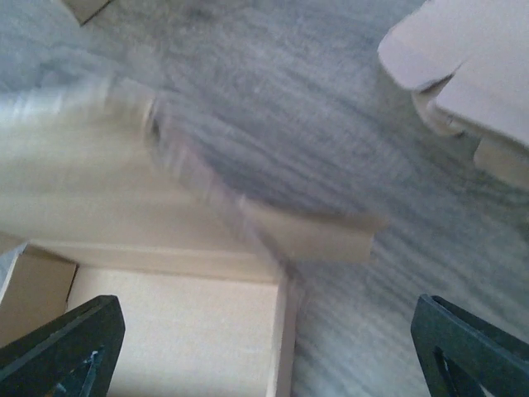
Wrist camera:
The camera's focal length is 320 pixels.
forward reach from the jaw tips to the box at x=458, y=53 ... 19cm.
tool-frame planar end effector move to the box at x=458, y=53 ... 14cm right, then 7cm up.
